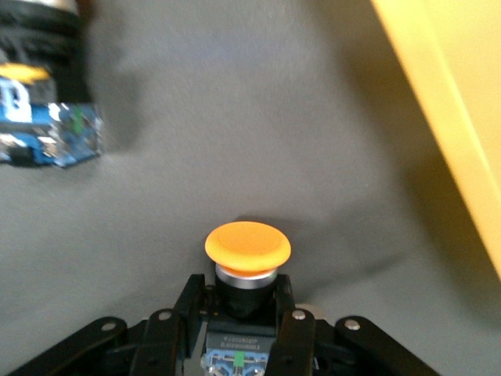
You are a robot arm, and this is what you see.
Q: Could you tell me the width of the yellow-capped button at (x=247, y=248)? (in centimeters) Round it. Reply in plain English.
A: That'd be about 4cm.
